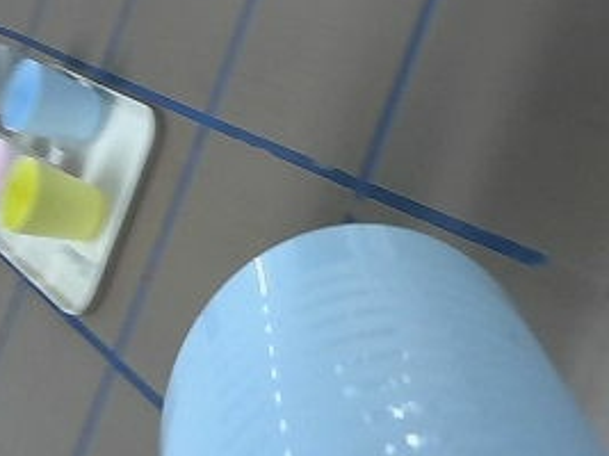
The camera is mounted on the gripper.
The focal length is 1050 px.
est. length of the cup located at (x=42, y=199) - 9.8cm
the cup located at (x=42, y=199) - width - 6.5cm
